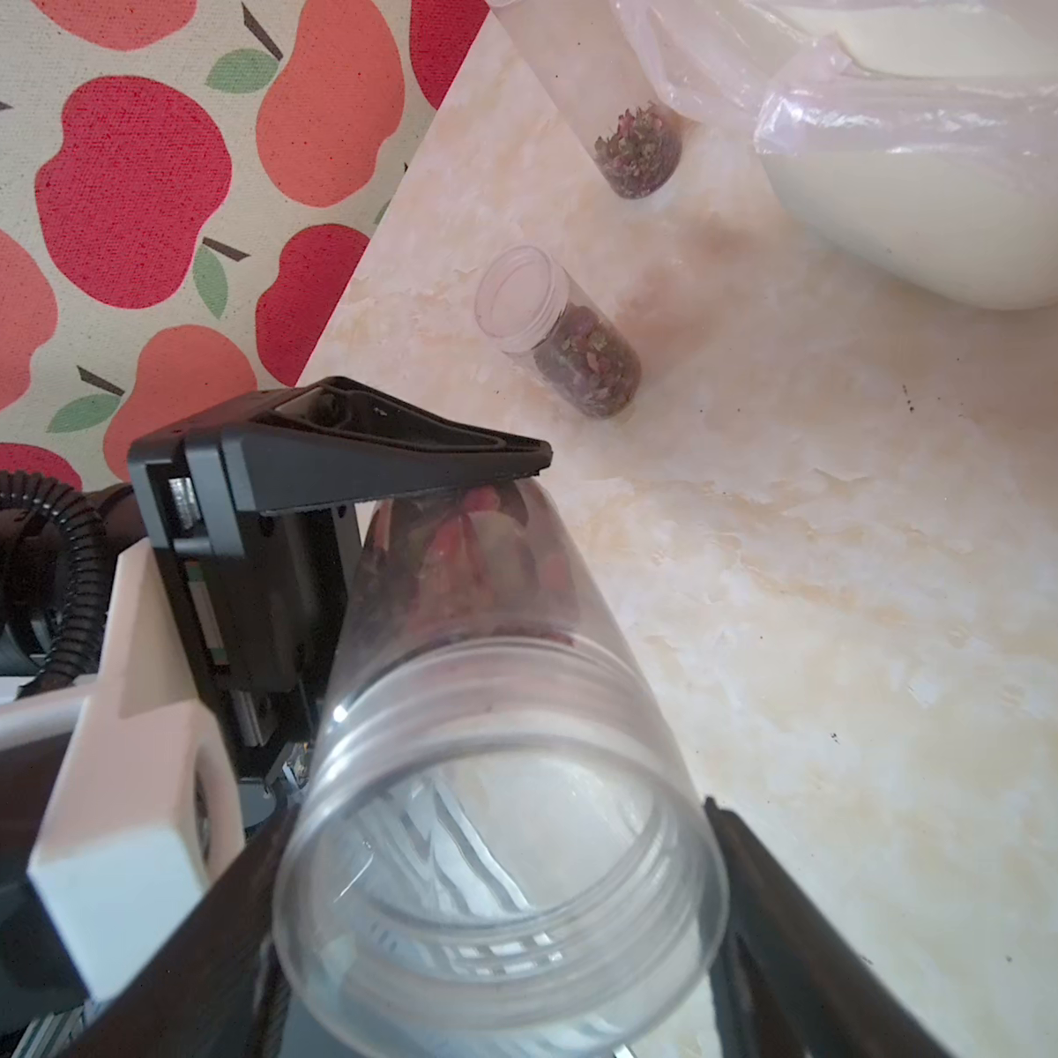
I'm trying to tell which is farther from the camera, the small short jar at x=542, y=321 or the tall jar at x=466, y=681. small short jar
Measure the width of the small short jar at x=542, y=321 from the image. Answer in centimeters. Digits only. 5.1
How long is the small short jar at x=542, y=321, measured along its longest visible side? Answer in centimeters. Digits only. 12.5
Can you measure the tall jar at x=466, y=681 to the small short jar at x=542, y=321? Answer in centimeters. Digits only. 26.1
